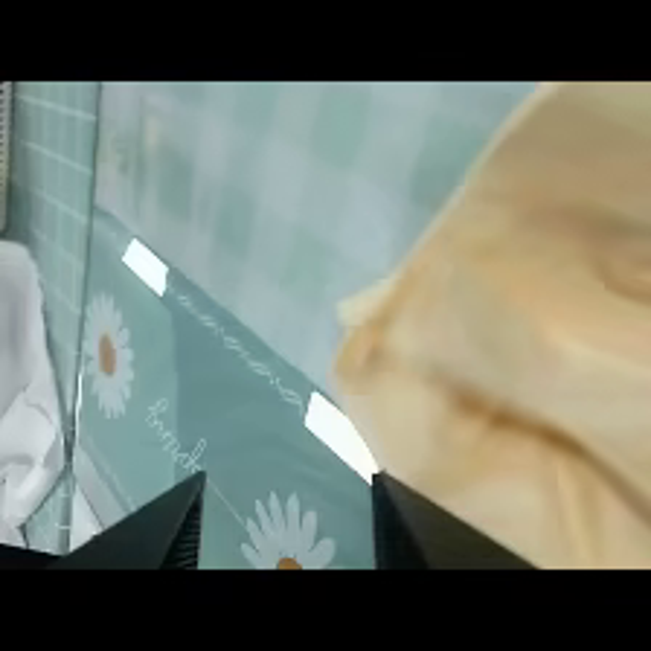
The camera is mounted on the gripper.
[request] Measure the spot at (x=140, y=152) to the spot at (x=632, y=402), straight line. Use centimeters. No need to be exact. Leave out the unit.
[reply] 43
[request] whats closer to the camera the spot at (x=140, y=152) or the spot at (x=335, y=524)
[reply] spot at (x=335, y=524)
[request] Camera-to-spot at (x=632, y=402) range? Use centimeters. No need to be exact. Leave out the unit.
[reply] 23
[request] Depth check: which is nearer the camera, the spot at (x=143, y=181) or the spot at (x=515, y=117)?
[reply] spot at (x=515, y=117)
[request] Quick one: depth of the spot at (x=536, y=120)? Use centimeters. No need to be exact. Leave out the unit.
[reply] 25
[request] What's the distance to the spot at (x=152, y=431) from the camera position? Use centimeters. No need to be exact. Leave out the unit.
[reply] 58
